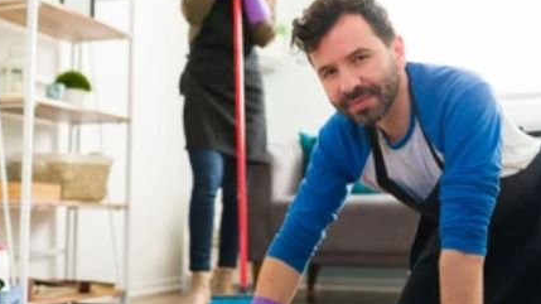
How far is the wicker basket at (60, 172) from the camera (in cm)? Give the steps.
Edges: (7, 175), (108, 178)
Physical size ≈ 30.4 cm
Size in pixels = √((108 - 7)² + (178 - 175)²) = 101 px
Focal length ≈ 780 px
Distance from the camera = focal length · physical size / size in pixels = 780 · 30.4 / 101 = 234.8 cm
